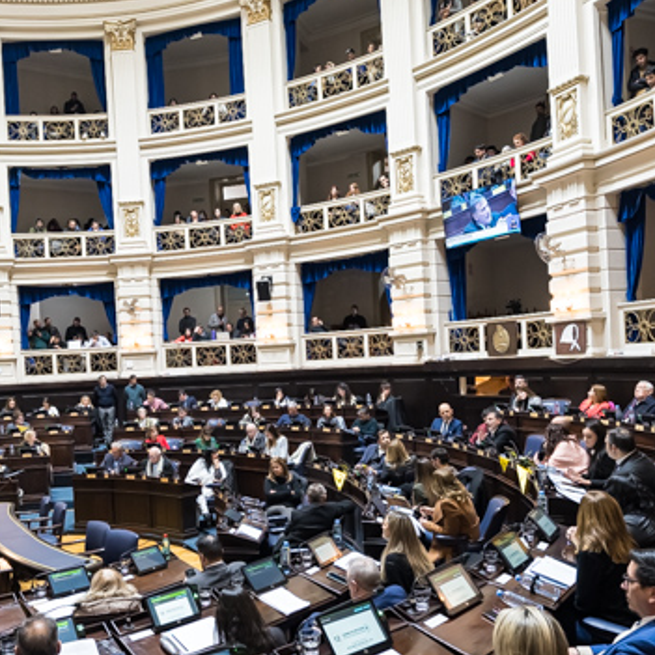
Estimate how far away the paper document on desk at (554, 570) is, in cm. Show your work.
Opposite edges: (531, 562), (576, 580)
Actual size ≈ 29.9 cm
Size in the image = √((576 - 531)² + (580 - 562)²) = 48 px
Focal length ≈ 730 px
Distance from the camera = focal length × actual size / size in the image = 730 × 29.9 / 48 = 454.7 cm
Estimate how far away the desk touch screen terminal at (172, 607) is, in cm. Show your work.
Opposite edges: (149, 615), (197, 600)
Actual size ≈ 30.7 cm
Size in the image = √((197 - 149)² + (615 - 600)²) = 50 px
Distance from the camera = focal length × actual size / size in the image = 730 × 30.7 / 50 = 448.2 cm
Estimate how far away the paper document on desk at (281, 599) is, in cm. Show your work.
Opposite edges: (258, 597), (310, 604)
Actual size ≈ 33.4 cm
Size in the image = √((310 - 258)² + (604 - 597)²) = 52 px
Distance from the camera = focal length × actual size / size in the image = 730 × 33.4 / 52 = 468.9 cm
